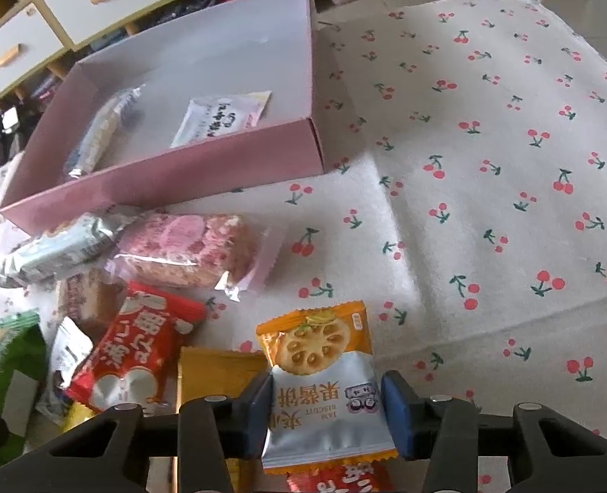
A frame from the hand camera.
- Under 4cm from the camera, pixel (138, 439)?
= Nope.
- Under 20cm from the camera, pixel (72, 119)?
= Nope.
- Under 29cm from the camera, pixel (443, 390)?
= Yep.
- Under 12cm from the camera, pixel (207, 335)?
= Nope.
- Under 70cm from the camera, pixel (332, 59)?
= Yep.
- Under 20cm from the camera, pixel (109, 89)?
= Nope.
